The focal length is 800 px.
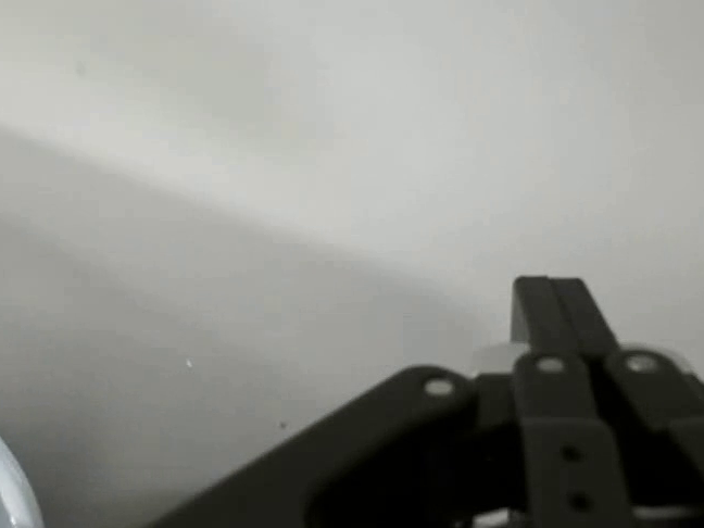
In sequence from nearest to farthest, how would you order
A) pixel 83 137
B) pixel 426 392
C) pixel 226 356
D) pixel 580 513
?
pixel 580 513
pixel 426 392
pixel 83 137
pixel 226 356

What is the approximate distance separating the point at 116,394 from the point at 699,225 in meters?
0.166

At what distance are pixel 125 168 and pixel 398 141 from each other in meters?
0.067

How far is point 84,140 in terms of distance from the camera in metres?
0.195

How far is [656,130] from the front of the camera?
199 mm

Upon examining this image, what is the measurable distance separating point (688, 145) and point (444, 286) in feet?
0.242

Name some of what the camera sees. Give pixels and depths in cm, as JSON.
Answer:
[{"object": "white counter", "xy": [361, 82], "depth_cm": 19.1}]

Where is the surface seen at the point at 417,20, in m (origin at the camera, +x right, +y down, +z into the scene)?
(0.016, -0.057, 0.185)

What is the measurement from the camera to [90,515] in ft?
0.798

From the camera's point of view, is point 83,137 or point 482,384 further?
point 83,137

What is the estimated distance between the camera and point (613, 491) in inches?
3.55

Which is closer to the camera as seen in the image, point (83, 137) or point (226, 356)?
point (83, 137)

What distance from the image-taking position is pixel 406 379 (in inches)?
4.80

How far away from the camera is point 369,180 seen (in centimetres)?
20.2

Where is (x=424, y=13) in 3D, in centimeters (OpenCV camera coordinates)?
(1.7, -5.9, 18.4)

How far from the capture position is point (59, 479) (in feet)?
0.777

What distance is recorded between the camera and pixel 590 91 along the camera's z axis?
7.65 inches

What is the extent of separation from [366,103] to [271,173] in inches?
1.17
